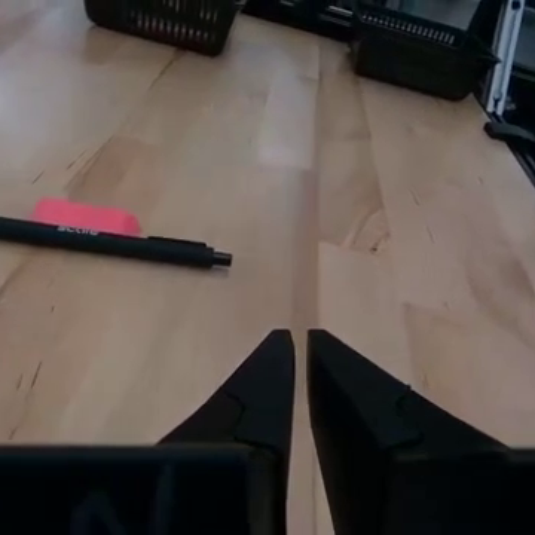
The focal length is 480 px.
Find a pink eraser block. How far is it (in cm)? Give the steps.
Position in the image: (55, 210)
Edge pixels: (34, 208), (137, 223)
Size in pixels = √((137 − 34)² + (223 − 208)²) = 104 px
Physical size ≈ 4.9 cm
Distance from the camera = focal length × physical size / size in pixels = 480 × 4.9 / 104 = 22.6 cm
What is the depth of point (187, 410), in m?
0.18
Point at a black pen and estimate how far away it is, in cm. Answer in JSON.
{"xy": [161, 250], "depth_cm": 23.3}
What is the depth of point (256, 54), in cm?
49.7
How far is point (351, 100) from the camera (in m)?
0.46
